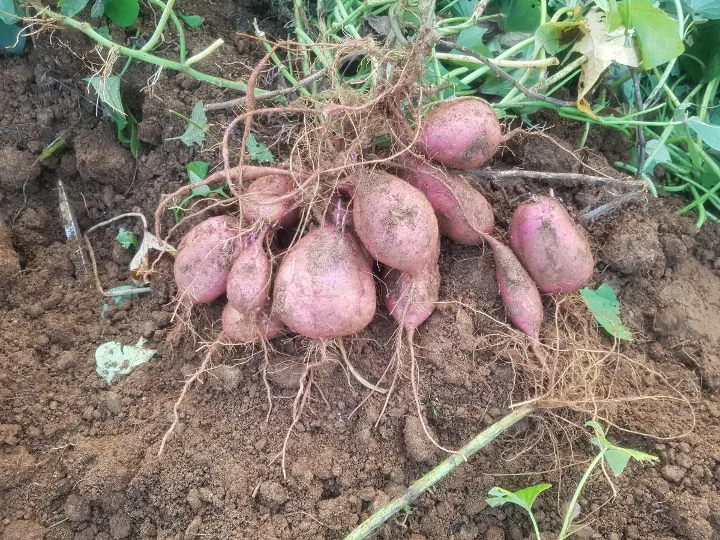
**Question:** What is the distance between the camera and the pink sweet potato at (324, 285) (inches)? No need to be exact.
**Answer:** 23

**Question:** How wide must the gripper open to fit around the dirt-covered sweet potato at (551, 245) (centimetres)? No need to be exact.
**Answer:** 8

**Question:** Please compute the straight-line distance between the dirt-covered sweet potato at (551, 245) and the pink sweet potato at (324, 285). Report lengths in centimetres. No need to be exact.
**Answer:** 27

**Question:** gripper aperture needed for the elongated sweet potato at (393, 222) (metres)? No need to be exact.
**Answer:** 0.08

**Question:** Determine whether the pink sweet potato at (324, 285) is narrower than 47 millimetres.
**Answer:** No.

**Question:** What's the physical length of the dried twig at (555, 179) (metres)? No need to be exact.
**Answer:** 0.23

